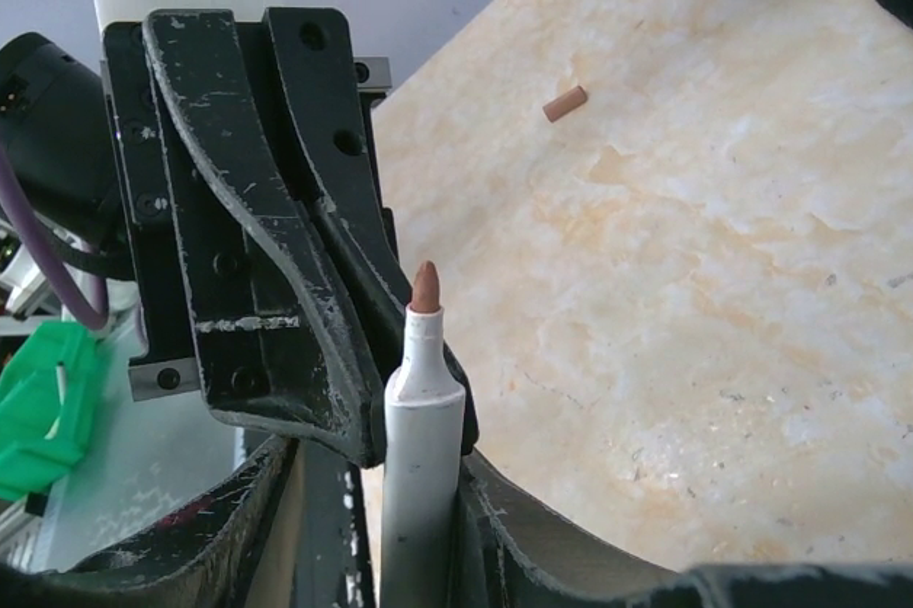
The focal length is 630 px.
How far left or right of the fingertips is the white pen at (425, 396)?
Estimate: 1.0 centimetres to the right.
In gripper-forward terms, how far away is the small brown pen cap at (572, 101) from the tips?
About 36.0 centimetres.
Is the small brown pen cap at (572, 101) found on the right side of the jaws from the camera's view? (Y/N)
Y
